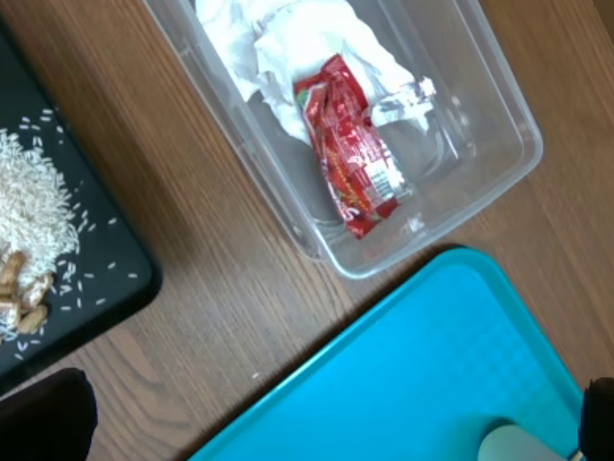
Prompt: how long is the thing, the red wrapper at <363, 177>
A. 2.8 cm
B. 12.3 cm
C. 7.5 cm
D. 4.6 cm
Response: B

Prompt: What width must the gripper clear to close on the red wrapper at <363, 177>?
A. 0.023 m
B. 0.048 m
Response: B

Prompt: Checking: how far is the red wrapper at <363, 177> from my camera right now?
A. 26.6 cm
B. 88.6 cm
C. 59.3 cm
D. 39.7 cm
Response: D

